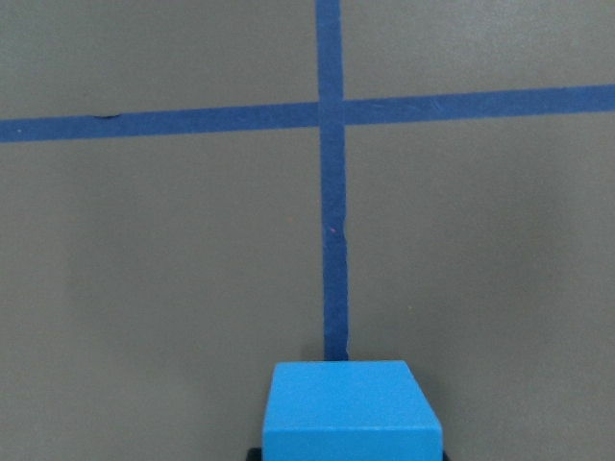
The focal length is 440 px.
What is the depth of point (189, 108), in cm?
18.5
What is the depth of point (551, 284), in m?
0.169
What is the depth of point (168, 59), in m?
0.186
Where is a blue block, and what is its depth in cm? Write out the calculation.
Position in the image: (332, 410)
Endpoints: (266, 411), (432, 411)
Size in pixels = 432 − 266 = 166 px
True size ≈ 4.8 cm
Depth = focal length × true size / size in pixels = 440 × 4.8 / 166 = 12.7 cm
